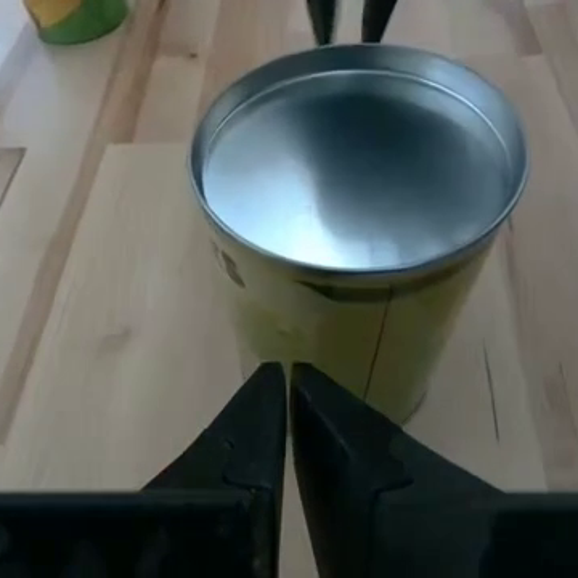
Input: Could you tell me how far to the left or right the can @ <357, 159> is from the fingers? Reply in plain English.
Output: Looks like 1.4 centimetres right.
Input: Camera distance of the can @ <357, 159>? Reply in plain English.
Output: Estimated at 10.8 centimetres.
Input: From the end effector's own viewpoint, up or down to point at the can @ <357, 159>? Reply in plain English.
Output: In the picture, up.
